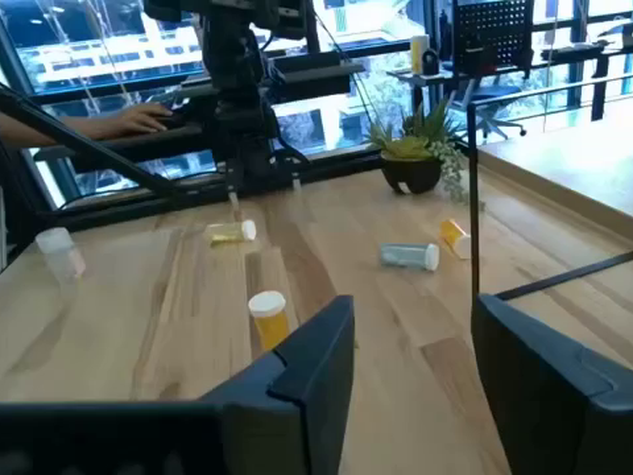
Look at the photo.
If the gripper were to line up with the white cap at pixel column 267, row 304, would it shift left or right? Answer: Left.
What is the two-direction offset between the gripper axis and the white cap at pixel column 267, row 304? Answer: Left by 9.5 centimeters, then down by 10.3 centimeters.
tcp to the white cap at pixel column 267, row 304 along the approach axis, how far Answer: Approximately 18.7 centimeters.
